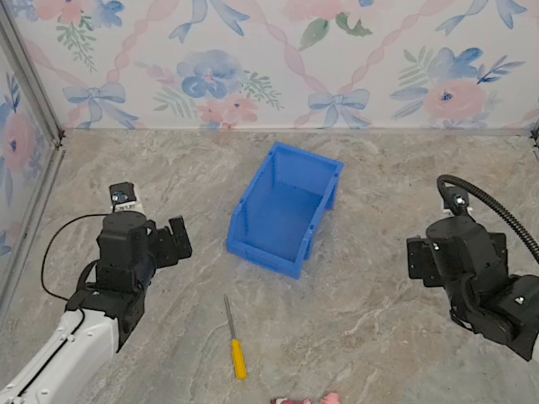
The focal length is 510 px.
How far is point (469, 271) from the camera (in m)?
0.597
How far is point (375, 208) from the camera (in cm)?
108.9
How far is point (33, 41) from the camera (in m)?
1.070
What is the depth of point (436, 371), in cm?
87.6
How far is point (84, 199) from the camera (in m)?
1.109
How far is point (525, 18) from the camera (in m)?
1.028
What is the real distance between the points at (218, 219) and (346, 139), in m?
0.373
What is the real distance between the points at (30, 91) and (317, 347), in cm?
82.1
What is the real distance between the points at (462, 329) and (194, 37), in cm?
77.5
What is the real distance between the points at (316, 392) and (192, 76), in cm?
70.6
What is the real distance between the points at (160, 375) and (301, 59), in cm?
69.2
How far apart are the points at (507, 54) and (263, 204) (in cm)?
61.6
